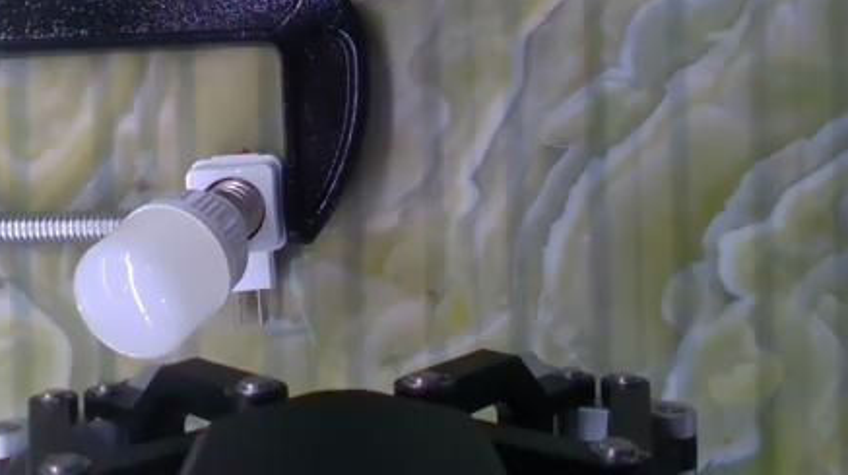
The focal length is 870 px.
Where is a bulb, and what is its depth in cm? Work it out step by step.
Pixel: (160, 272)
Edge pixels: (96, 334), (232, 204)
Span in pixels = √((232 - 96)² + (334 - 204)²) = 188 px
True span ≈ 6.8 cm
Distance from the camera = focal length · true span / span in pixels = 870 · 6.8 / 188 = 31.5 cm
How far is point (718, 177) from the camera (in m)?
0.427
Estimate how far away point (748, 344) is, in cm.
42.7
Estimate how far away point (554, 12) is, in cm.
42.6
